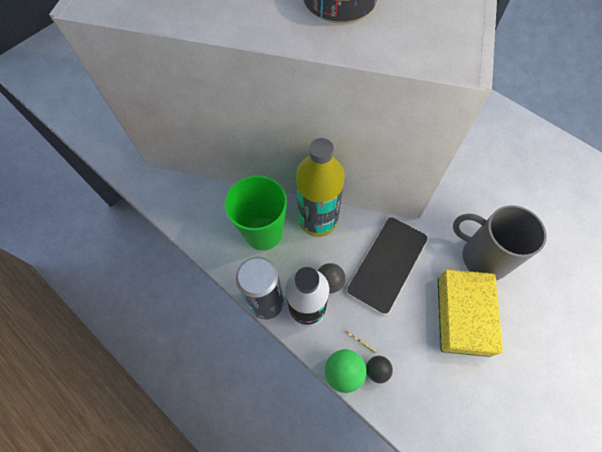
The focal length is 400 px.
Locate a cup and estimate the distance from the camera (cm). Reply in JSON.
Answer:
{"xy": [258, 210], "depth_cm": 66.2}

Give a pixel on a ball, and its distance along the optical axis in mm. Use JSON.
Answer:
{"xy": [333, 276], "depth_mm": 590}

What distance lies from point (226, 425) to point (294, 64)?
98.9 cm

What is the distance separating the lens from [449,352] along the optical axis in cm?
58.1

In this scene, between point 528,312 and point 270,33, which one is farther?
point 528,312

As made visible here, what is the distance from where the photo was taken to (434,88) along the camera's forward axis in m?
0.423

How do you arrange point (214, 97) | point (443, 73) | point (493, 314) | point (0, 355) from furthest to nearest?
point (0, 355) → point (493, 314) → point (214, 97) → point (443, 73)

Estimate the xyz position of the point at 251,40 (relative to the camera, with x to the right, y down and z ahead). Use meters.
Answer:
(-0.054, -0.203, 0.446)

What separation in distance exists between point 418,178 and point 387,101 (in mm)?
153

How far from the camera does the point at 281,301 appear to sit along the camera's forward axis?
0.584 metres

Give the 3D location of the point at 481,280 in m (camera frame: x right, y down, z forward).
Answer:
(0.266, 0.080, 0.588)

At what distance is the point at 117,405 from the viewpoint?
0.870 meters

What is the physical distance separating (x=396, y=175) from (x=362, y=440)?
81.4 centimetres

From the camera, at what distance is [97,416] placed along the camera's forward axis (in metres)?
0.745

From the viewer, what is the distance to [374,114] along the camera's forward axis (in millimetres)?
479

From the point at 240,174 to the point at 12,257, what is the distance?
919 mm

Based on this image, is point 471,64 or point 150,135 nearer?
point 471,64

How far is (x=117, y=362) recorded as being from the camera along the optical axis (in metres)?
1.160

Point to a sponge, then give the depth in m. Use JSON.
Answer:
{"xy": [469, 313], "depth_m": 0.567}

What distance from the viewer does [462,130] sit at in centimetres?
46.8
